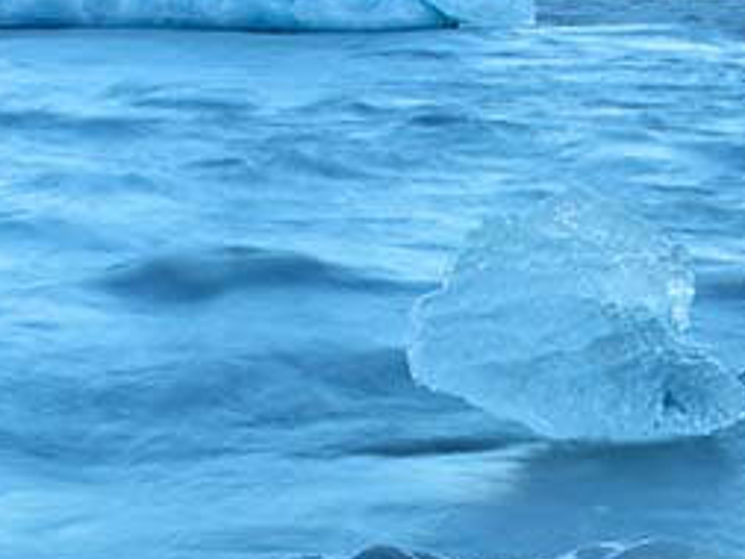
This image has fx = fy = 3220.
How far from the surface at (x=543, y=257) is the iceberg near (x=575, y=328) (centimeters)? approximately 16.7 cm
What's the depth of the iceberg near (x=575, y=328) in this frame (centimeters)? approximately 374.0 cm
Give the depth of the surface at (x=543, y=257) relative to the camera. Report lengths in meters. approximately 3.875 m
